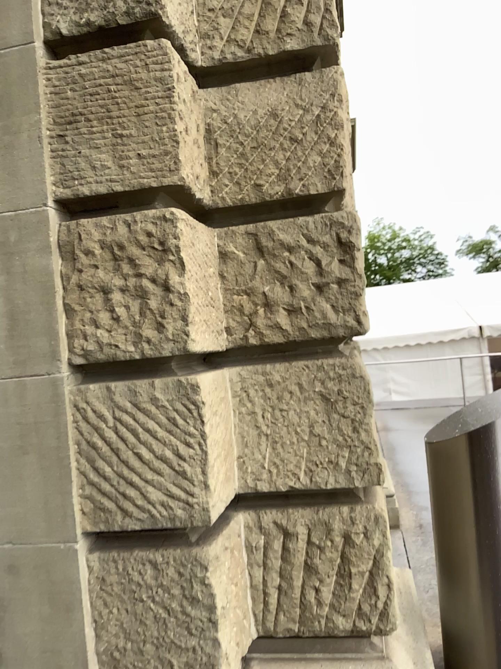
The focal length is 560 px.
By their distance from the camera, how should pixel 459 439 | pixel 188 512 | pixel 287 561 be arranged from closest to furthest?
pixel 188 512, pixel 287 561, pixel 459 439

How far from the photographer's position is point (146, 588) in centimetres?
167

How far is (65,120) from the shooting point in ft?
5.67

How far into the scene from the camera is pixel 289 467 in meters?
1.95

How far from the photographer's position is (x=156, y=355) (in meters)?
1.68

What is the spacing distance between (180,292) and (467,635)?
167 cm

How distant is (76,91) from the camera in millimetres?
1723

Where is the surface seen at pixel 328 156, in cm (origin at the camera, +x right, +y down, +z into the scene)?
(27, -60, 192)

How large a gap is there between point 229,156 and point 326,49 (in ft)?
1.62

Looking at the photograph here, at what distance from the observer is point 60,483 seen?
1688 mm

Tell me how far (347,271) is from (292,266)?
0.19 metres

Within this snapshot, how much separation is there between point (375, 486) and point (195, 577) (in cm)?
67

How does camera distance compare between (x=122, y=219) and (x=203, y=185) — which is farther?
(x=203, y=185)

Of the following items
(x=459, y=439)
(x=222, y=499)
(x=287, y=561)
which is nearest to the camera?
(x=222, y=499)

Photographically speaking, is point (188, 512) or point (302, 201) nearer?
point (188, 512)

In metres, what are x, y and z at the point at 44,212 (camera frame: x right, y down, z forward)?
(-0.64, -0.37, 1.72)

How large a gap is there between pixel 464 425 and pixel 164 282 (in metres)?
1.27

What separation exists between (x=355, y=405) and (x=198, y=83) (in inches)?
51.6

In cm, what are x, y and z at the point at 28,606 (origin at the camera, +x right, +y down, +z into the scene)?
(-68, 84, 171)

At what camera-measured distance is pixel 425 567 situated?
3594 millimetres

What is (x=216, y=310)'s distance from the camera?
194 cm

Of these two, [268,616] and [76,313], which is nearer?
[76,313]

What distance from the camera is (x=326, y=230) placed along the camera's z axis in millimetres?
1938
